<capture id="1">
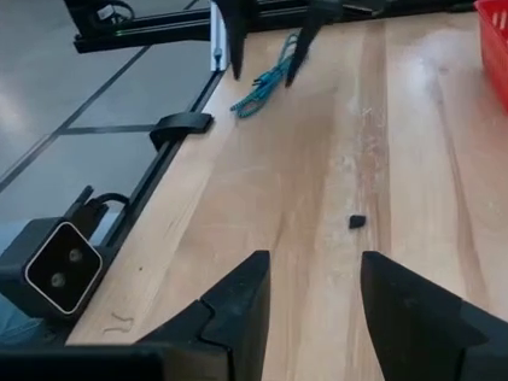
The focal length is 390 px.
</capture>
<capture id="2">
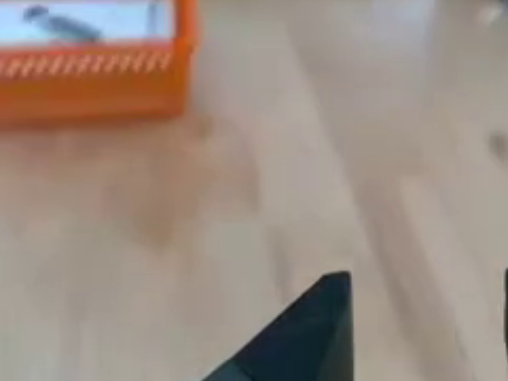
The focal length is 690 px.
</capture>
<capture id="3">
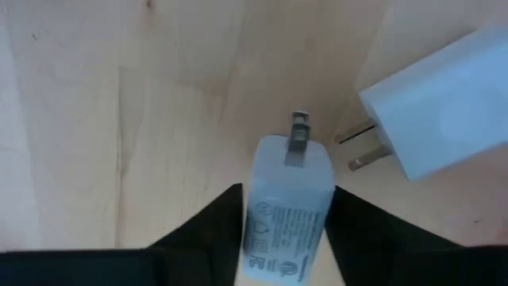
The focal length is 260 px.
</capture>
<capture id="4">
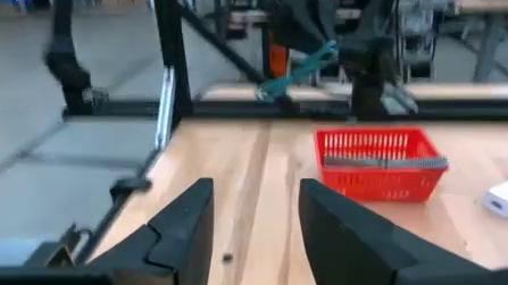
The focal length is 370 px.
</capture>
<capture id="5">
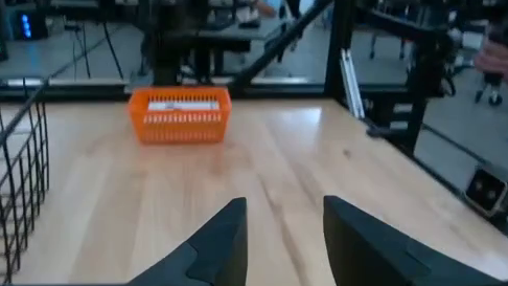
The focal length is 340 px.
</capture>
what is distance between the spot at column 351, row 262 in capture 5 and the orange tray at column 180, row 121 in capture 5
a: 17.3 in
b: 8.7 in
a
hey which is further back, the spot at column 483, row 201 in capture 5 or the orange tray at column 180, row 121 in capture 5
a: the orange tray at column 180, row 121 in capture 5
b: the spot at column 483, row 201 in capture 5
a
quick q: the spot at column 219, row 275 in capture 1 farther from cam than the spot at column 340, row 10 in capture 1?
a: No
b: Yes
a
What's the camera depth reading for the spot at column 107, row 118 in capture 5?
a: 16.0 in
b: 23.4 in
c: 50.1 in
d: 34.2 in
b
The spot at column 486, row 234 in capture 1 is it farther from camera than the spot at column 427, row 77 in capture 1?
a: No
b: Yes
a
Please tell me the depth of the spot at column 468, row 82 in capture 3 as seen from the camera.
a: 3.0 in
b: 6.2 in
a
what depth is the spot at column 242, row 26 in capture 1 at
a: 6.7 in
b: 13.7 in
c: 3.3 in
b
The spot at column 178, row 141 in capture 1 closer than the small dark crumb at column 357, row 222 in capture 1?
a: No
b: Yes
a
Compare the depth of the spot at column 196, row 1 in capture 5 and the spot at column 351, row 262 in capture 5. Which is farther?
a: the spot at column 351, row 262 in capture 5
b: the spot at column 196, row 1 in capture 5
b
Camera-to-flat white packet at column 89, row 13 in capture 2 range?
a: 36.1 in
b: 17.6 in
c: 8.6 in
b
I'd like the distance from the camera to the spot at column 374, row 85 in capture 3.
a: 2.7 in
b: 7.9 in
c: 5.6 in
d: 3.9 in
d
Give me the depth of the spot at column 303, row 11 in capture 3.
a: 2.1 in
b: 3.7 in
b
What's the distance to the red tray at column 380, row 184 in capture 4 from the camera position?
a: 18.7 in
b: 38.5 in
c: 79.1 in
a
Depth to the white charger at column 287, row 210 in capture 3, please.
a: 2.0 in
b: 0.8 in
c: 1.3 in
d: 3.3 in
d
